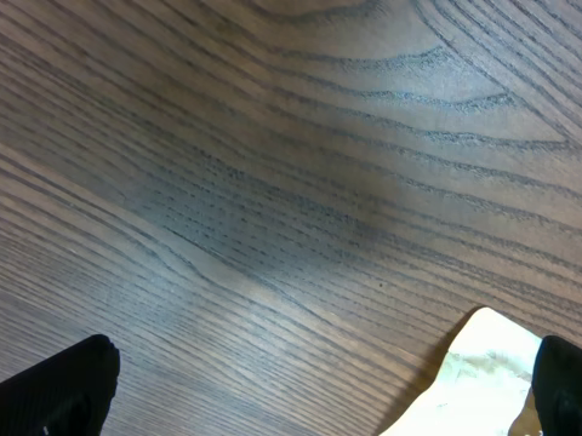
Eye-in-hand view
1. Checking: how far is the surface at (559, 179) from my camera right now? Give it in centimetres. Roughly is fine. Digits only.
16
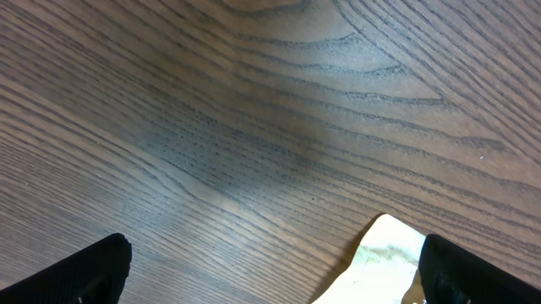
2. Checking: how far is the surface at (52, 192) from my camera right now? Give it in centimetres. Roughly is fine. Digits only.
18
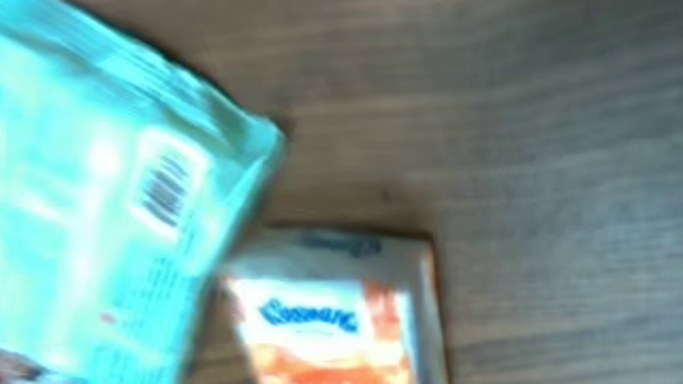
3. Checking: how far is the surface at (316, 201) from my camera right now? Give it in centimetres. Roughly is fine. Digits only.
19
